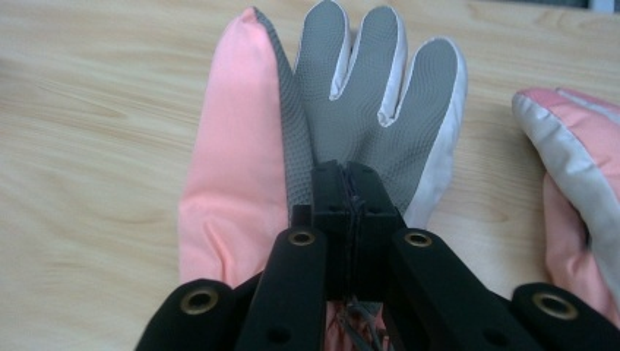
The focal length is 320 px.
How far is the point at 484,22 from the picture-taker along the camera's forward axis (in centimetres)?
24.8

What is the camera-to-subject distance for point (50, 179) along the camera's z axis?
21.3cm

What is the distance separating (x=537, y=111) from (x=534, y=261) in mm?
74

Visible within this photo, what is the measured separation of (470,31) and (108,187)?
0.284 meters

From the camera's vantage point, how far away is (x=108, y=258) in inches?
7.12

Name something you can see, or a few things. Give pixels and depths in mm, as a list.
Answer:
- grey palm (366, 88): 157 mm

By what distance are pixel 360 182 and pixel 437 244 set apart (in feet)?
0.098

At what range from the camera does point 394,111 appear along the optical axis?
148mm

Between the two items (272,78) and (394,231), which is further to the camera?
(272,78)

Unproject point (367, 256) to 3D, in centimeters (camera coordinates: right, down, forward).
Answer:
(1.5, 2.0, 7.9)

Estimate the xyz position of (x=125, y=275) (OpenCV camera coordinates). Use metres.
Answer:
(-0.102, 0.056, 0.175)

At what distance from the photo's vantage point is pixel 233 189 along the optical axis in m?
0.156

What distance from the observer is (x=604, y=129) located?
13.6 cm

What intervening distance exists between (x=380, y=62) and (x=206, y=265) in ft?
0.428

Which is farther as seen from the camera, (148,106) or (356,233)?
(148,106)

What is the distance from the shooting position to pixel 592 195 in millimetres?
127

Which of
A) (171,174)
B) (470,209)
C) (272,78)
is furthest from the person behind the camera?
(171,174)

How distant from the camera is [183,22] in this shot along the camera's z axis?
0.284 m
